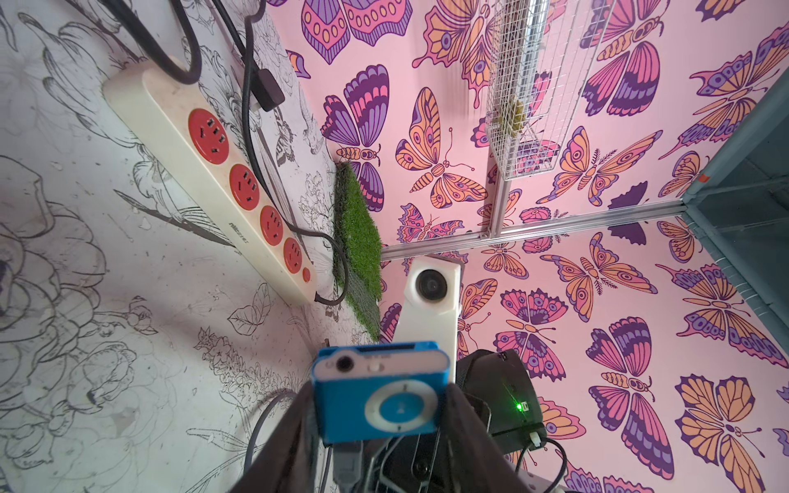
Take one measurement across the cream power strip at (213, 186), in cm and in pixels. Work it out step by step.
Physical span ≈ 5.1 cm
Endpoints: (197, 202), (245, 159)
Span in pixels = √((245 - 197)² + (202 - 159)²) = 64 px
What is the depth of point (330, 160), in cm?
59.5
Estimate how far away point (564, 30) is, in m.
0.48
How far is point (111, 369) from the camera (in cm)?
14.7
